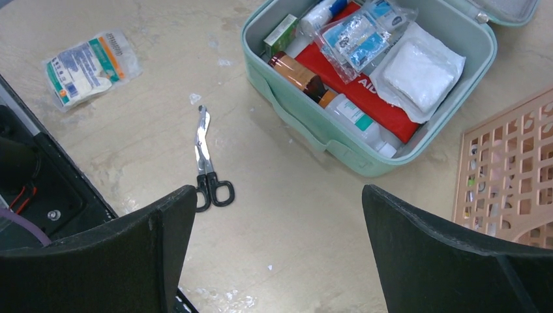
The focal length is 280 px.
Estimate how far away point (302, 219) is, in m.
0.364
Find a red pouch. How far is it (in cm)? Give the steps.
Position in the image: (388, 115)
Edges: (305, 49), (415, 131)
Apparent size = sqrt((415 - 305)^2 + (131 - 49)^2) = 137 px
Real size ≈ 18.9 cm
Depth = focal length * real size / apparent size = 280 * 18.9 / 137 = 38.6 cm
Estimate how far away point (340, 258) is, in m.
0.353
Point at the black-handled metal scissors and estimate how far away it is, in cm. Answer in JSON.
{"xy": [208, 182], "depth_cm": 37.4}
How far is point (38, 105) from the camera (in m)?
0.404
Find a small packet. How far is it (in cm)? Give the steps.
Position in the image: (96, 65)
Edges: (50, 87), (132, 49)
Apparent size = sqrt((132 - 50)^2 + (87 - 49)^2) = 90 px
Real size ≈ 12.4 cm
Depth = focal length * real size / apparent size = 280 * 12.4 / 90 = 38.6 cm
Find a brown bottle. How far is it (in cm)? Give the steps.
Position in the image: (296, 73)
Edges: (274, 55), (323, 94)
Apparent size = sqrt((323 - 274)^2 + (94 - 55)^2) = 63 px
Real size ≈ 8.0 cm
Depth = focal length * real size / apparent size = 280 * 8.0 / 63 = 35.6 cm
